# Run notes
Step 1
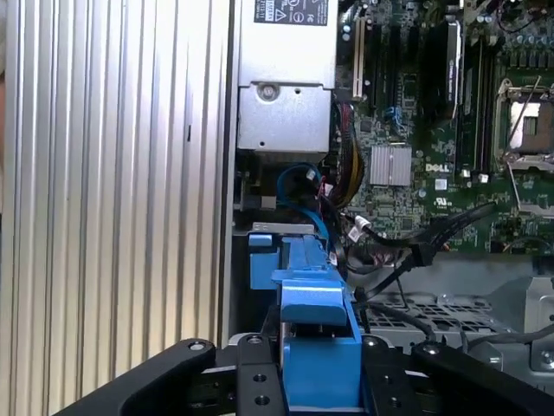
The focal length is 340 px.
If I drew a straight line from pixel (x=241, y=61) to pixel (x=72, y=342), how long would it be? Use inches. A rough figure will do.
Approximately 15 inches

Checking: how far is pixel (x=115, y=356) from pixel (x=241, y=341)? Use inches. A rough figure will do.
Approximately 14 inches

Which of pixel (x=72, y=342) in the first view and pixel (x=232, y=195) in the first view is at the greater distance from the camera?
Pixel (x=72, y=342) in the first view

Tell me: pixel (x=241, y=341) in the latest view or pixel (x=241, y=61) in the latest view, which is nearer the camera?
Pixel (x=241, y=341) in the latest view

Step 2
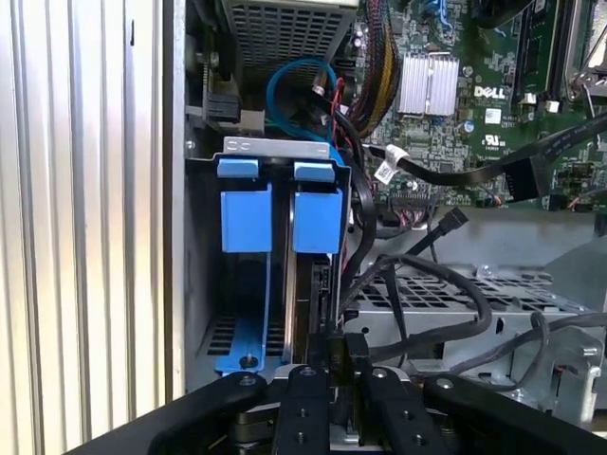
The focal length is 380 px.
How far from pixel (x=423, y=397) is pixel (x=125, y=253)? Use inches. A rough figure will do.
Approximately 11 inches

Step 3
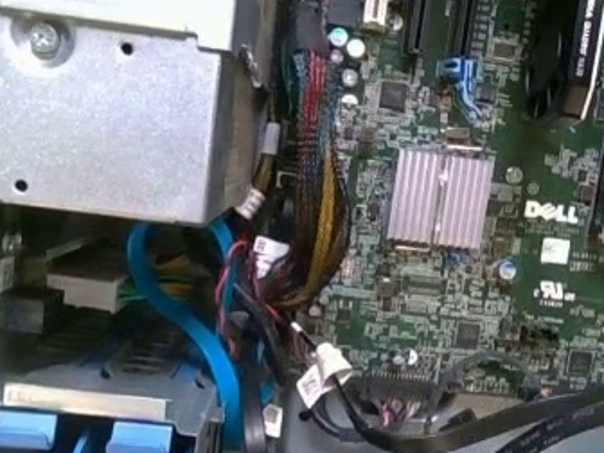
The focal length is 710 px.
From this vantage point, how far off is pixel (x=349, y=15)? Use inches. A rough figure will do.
Approximately 12 inches

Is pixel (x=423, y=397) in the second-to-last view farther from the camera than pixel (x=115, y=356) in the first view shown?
No

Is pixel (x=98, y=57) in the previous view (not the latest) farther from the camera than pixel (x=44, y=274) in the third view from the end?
No

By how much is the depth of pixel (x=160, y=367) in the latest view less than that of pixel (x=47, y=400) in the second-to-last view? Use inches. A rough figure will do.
3 inches

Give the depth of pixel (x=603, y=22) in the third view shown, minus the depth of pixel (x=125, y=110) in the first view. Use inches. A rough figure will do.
-6 inches

